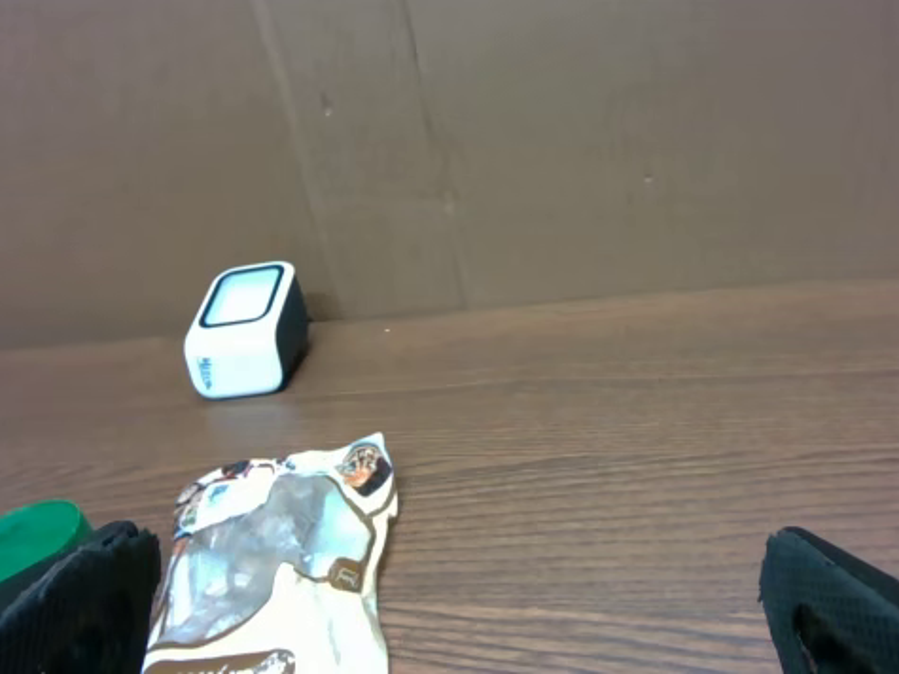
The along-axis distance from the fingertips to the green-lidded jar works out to 15 centimetres.
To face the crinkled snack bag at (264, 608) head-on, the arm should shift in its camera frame down.
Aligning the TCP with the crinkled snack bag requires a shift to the left.
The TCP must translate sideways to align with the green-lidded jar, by 21 centimetres to the left.
